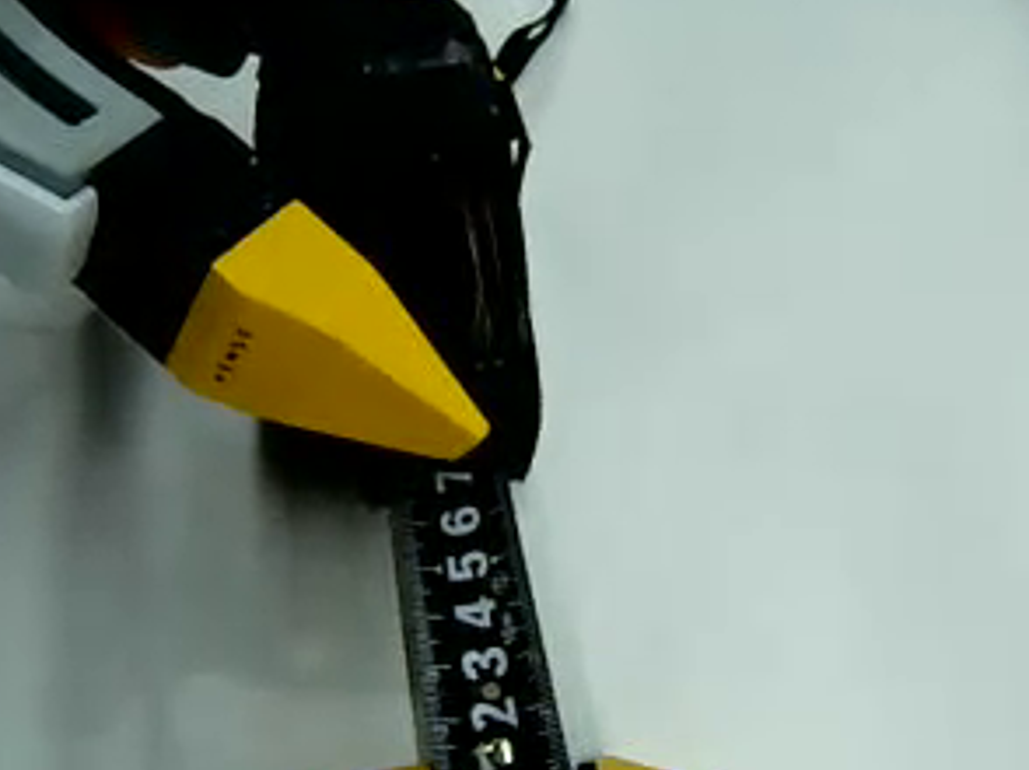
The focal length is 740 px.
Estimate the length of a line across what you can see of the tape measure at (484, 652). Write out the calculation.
True size ≈ 2.5 cm
Endpoints: (411, 670), (540, 640)
Size in pixels = sqrt((540 - 411)^2 + (670 - 640)^2) = 132 px
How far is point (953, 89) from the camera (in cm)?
23.5
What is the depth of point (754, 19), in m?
0.261
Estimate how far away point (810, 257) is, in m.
0.189
